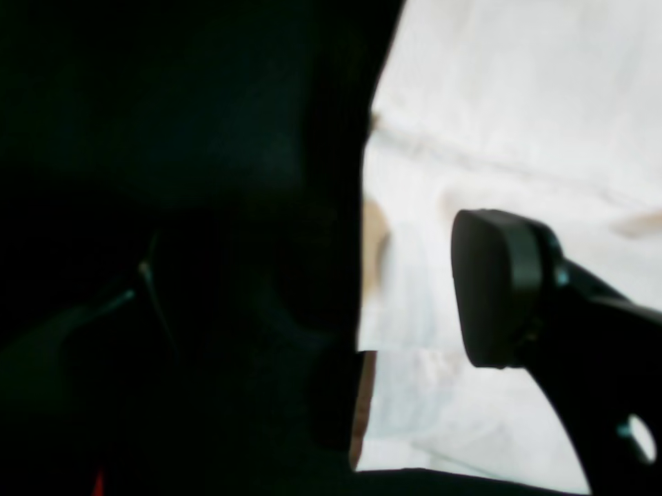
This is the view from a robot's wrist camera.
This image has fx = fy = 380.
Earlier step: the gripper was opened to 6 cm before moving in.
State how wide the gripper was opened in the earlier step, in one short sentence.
The gripper was opened to 6 cm.
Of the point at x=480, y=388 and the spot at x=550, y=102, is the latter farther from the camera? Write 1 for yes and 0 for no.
0
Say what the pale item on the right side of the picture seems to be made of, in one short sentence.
It seems to be made of soft, creased cloth.
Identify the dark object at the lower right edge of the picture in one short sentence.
It looks like one of the gripper's black fingers, with a rounded pad at its tip.
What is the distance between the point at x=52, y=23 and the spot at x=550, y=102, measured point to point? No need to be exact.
It comes to 193 millimetres.
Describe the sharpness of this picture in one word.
Blurry
